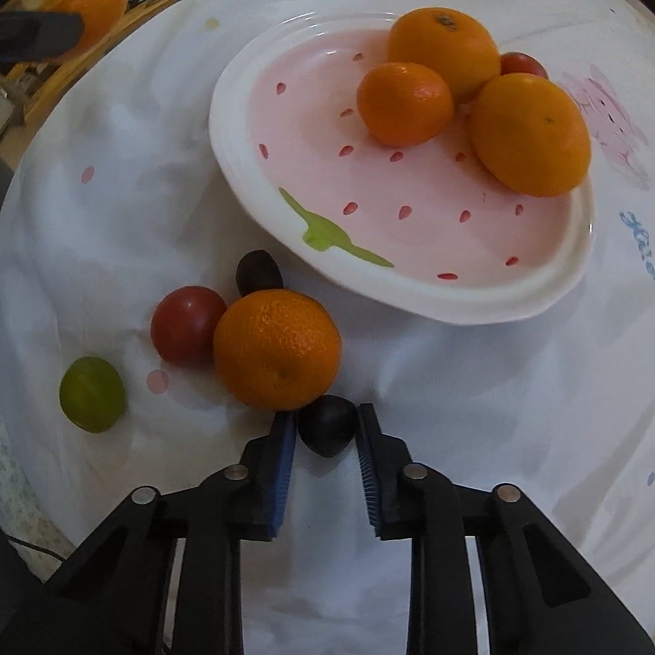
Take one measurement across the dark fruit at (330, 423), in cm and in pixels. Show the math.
True size ≈ 2.3 cm
Opposite edges: (303, 442), (355, 408)
Apparent size = sqrt((355 - 303)^2 + (442 - 408)^2) = 62 px
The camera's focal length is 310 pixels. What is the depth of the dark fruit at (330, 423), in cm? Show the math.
Distance from the camera = focal length * true size / apparent size = 310 * 2.3 / 62 = 11.5 cm
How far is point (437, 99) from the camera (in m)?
0.094
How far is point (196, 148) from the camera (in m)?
0.121
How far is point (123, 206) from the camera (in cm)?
12.1
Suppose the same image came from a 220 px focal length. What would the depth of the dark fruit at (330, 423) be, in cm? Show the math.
Distance from the camera = focal length * true size / apparent size = 220 * 2.3 / 62 = 8.2 cm
